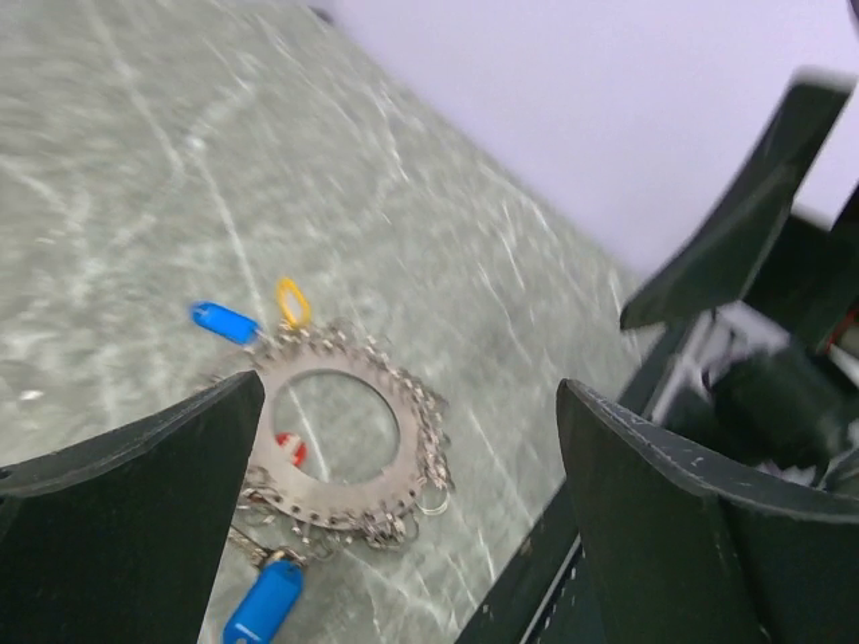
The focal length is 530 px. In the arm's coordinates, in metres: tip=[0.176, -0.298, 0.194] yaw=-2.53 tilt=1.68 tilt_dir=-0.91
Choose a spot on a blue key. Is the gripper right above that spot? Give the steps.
Blue key: pixel (216, 318)
Spot straight below the gripper: (276, 592)
Error right in the picture: about -0.078 m
Error up in the picture: about 0.164 m
Picture right, in the arm's axes = (cos(yaw), sin(yaw)) = (cos(-2.53), sin(-2.53)) = (-0.819, -0.574)
Picture up, in the arm's axes = (-sin(yaw), cos(yaw)) = (0.574, -0.819)
Move = error right * picture right + error up * picture up = -0.078 * (-0.819, -0.574) + 0.164 * (0.574, -0.819) = (0.158, -0.090) m
Target = tip + move = (0.176, -0.298) + (0.158, -0.090) = (0.334, -0.388) m
Length of the move = sqrt(0.158^2 + (-0.090)^2) = 0.182 m
Lined up (within 0.02 m)? 0.182 >= 0.02, so no
